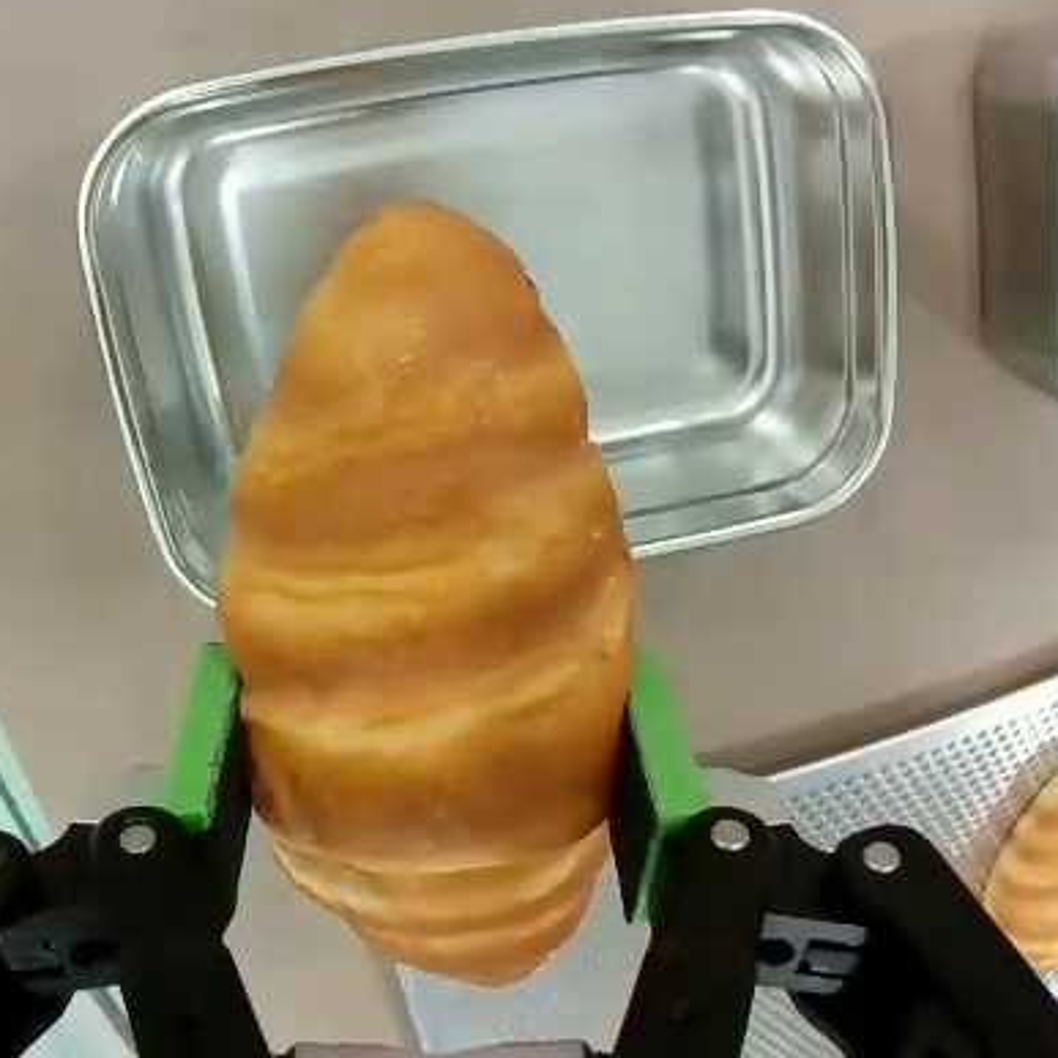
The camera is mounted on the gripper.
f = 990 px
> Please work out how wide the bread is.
Approximately 52 mm
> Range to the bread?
Approximately 112 mm
